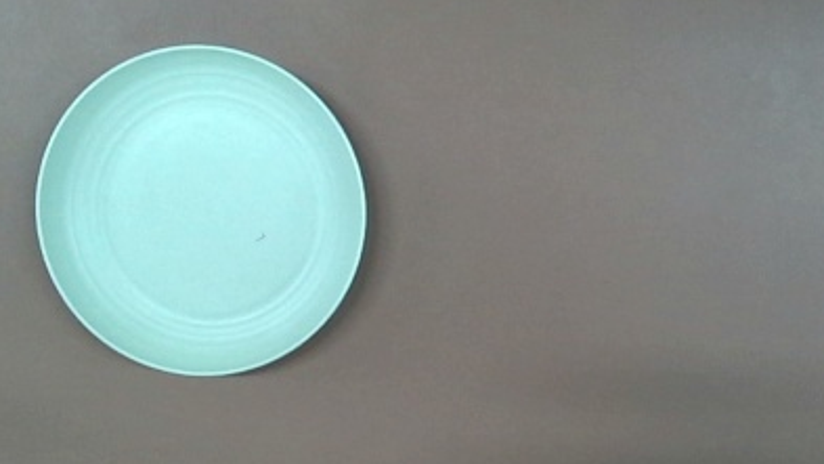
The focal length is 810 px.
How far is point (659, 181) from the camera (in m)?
0.575
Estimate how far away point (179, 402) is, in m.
0.592
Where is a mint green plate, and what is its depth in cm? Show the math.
Location: (202, 208)
Edges: (188, 375), (213, 46)
Size in the image = √((213 - 188)² + (375 - 46)²) = 330 px
Real size ≈ 22.8 cm
Depth = focal length · real size / size in the image = 810 · 22.8 / 330 = 56.0 cm
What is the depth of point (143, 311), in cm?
57.6
